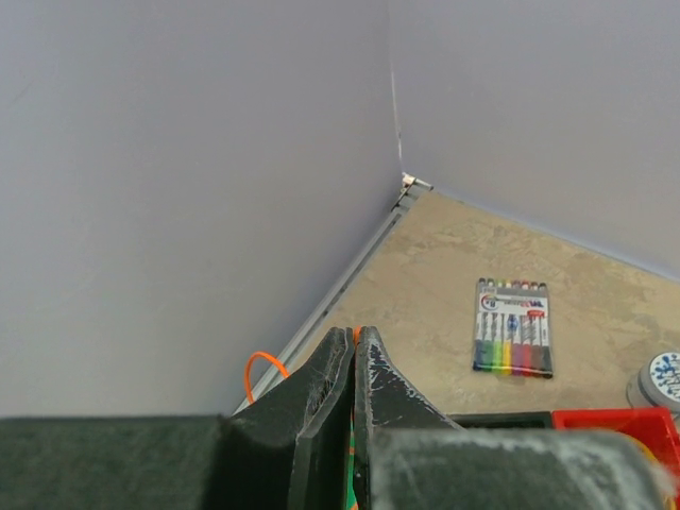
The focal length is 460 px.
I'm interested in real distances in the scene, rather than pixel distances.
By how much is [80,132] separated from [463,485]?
0.400 meters

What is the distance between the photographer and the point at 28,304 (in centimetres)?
37.6

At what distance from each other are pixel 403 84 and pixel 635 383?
501 mm

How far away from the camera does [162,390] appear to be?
53.2cm

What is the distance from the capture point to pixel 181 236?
1.559 ft

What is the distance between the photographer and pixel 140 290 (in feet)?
1.510

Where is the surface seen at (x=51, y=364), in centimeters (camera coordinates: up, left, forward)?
(-9.4, 24.6, 41.1)

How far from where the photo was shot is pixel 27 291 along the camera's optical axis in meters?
0.371

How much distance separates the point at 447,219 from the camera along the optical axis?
0.741 m

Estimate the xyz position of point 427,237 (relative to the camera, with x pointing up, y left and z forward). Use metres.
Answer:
(0.028, -0.142, 0.727)

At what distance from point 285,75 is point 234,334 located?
12.52 inches

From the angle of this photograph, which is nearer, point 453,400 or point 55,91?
point 55,91

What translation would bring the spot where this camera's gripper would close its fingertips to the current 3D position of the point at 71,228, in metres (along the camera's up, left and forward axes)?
(0.047, 0.218, 0.234)

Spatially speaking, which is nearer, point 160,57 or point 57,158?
point 57,158

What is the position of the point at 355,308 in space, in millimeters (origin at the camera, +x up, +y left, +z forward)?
(-79, -24, 676)

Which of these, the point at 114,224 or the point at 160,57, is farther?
the point at 114,224

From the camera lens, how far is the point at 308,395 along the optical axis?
88 millimetres

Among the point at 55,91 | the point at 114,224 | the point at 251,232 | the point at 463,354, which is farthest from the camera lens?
the point at 463,354

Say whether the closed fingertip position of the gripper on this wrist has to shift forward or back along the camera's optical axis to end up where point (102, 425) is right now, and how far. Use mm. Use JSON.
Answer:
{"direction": "back", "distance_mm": 114}

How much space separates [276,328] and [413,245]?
0.811 feet

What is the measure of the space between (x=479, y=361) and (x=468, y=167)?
308 millimetres

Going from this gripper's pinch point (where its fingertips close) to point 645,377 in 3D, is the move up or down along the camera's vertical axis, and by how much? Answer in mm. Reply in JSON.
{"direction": "down", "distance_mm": 112}

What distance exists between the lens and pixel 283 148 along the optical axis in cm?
54.3

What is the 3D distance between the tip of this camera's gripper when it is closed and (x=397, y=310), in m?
0.519

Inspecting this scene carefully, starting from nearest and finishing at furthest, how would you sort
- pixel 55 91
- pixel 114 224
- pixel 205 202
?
pixel 55 91
pixel 114 224
pixel 205 202

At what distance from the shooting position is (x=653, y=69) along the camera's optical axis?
1.431ft

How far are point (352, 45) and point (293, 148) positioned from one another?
0.489 feet
